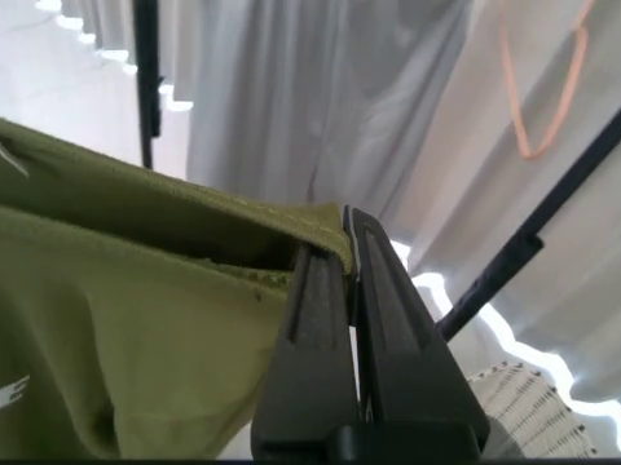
- How far back from the lens is the point at (40, 72)?
- About 66.8 inches.
- Guess how far the point at (467, 116) is from the lens.
- 43.5 inches or so.
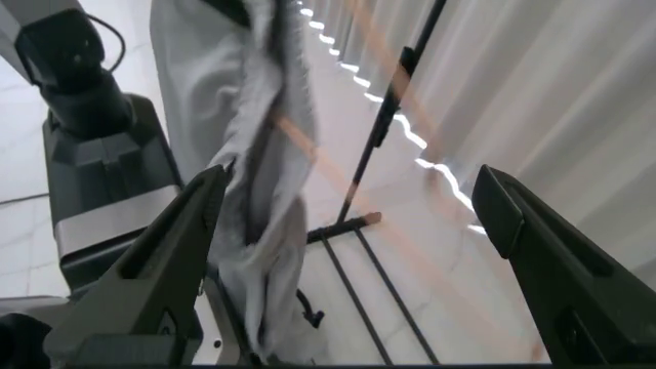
- How far back from the lens is the point at (421, 126)?
- About 66.6 inches.
- Guess how far the point at (406, 108) is from the lens.
- 69.0 inches or so.
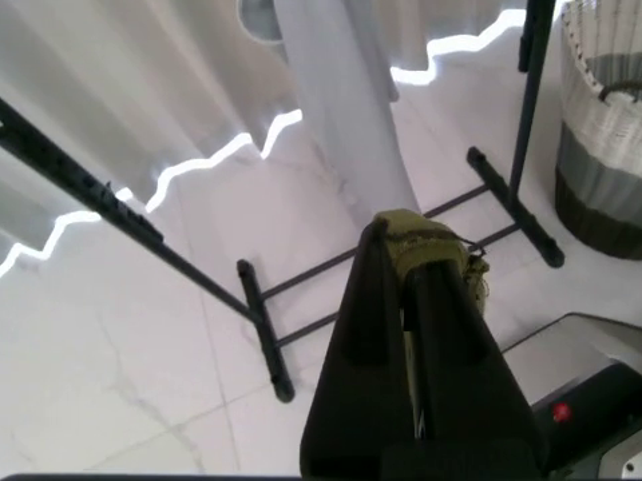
- How far back from the lens is the point at (440, 154)?
- About 49.0 inches.
- Guess how far the point at (314, 247) is from the lens.
- 47.5 inches or so.
